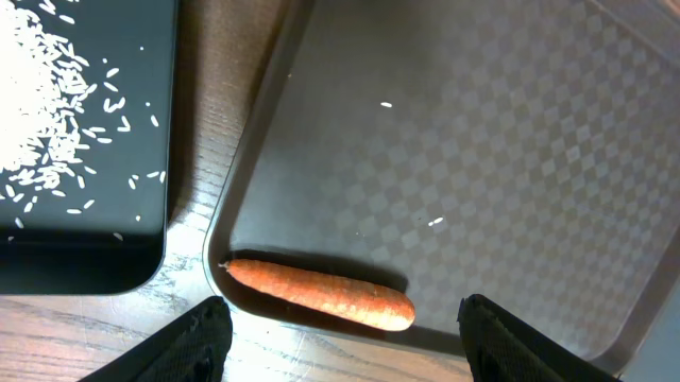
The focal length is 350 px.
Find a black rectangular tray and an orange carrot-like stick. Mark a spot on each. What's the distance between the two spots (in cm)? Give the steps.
Black rectangular tray: pixel (454, 171), depth ≈ 24.7 cm
Orange carrot-like stick: pixel (369, 304), depth ≈ 22.7 cm
Difference in the image plane ≈ 10.8 cm
Depth difference = 24.7 - 22.7 = 2.0 cm
Distance = √(difference in the image plane² + depth difference²) = √(10.8² + 2.0²) = 11.0 cm
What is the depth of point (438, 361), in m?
0.291
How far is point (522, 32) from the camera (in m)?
0.235
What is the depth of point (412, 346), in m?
0.264
